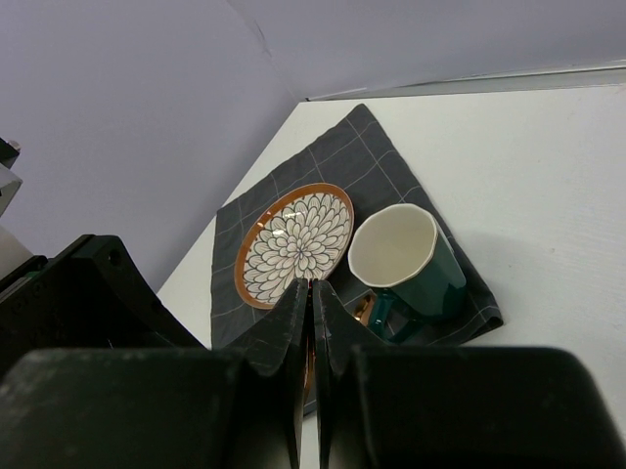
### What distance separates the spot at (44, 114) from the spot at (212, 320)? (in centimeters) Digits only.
44.0

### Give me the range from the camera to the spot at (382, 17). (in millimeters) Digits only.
577

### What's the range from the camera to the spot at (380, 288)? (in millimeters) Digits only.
312

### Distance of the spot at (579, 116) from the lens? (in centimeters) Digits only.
41.8

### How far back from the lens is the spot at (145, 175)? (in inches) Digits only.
29.4

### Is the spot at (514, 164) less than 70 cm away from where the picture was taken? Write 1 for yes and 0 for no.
1

